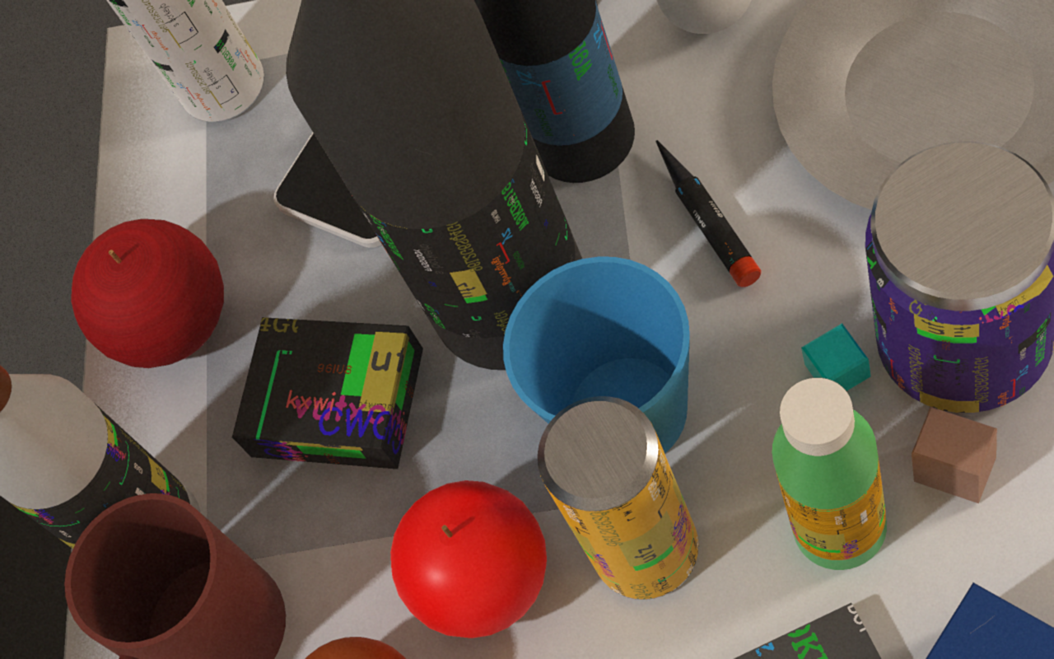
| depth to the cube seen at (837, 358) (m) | 0.875 |
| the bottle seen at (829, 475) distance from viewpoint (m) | 0.756 |
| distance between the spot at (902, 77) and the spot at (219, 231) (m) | 0.393 |
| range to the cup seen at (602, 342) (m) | 0.910 |
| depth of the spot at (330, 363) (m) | 0.931 |
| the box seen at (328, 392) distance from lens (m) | 0.924 |
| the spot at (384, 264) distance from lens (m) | 0.986 |
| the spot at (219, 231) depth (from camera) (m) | 1.021 |
